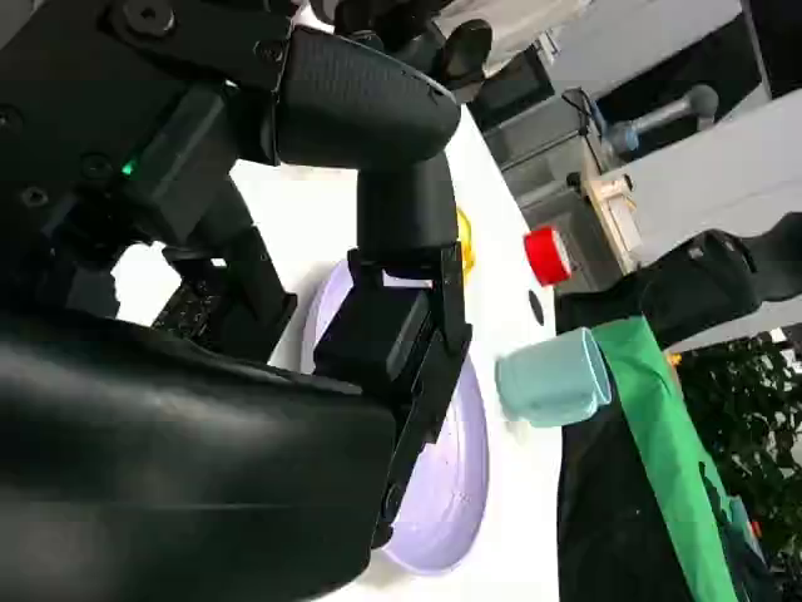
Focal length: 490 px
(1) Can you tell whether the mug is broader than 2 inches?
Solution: yes
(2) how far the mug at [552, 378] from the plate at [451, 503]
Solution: 7.2 inches
